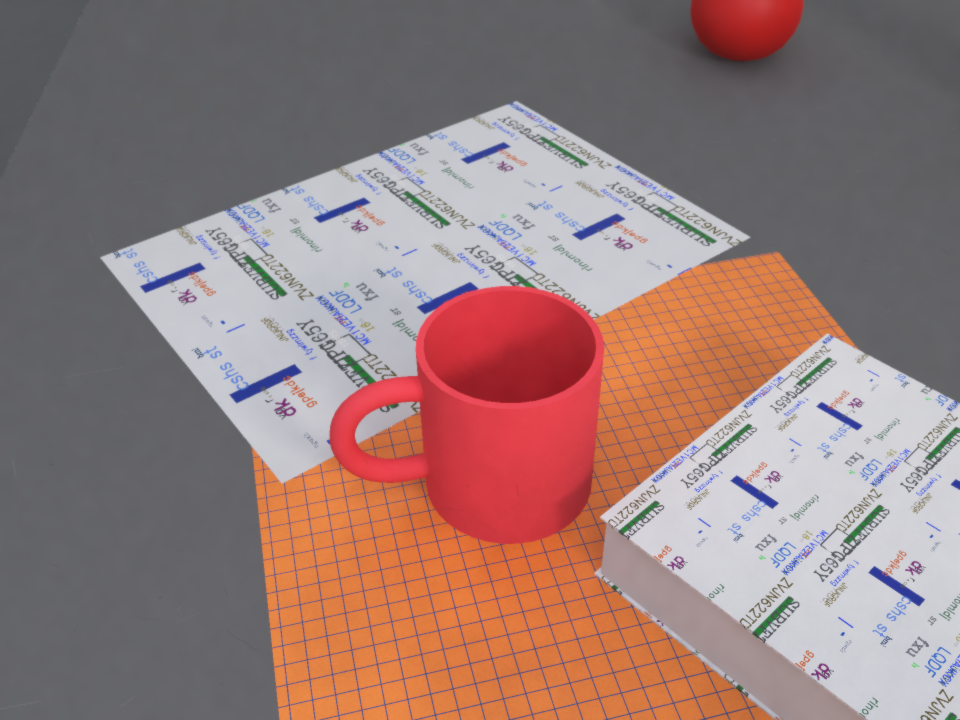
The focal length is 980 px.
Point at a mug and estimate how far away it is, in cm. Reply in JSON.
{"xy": [487, 444], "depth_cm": 35.6}
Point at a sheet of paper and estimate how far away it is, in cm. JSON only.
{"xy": [391, 256], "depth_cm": 54.1}
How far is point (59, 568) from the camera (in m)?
0.39
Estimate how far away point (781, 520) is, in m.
0.35
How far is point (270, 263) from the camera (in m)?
0.54
